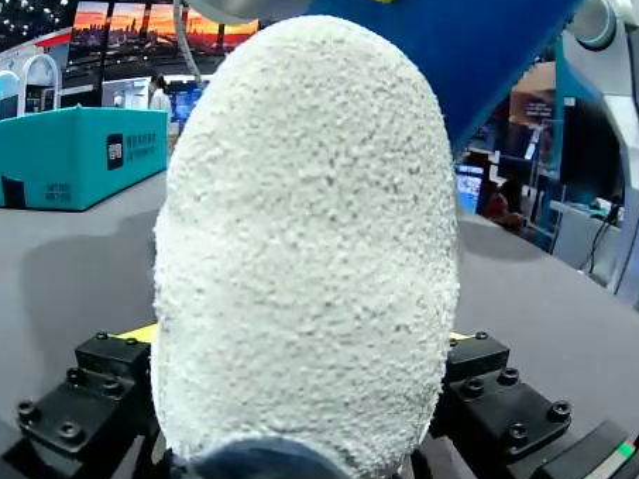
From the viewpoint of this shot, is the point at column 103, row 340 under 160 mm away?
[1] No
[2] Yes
2
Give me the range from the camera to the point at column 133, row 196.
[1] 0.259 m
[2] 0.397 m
2
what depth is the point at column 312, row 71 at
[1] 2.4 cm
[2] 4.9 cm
2
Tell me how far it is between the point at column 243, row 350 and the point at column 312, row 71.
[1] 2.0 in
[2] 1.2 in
1
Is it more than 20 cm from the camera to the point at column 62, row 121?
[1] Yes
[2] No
1
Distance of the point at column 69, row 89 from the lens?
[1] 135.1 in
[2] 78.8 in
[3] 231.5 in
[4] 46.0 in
1
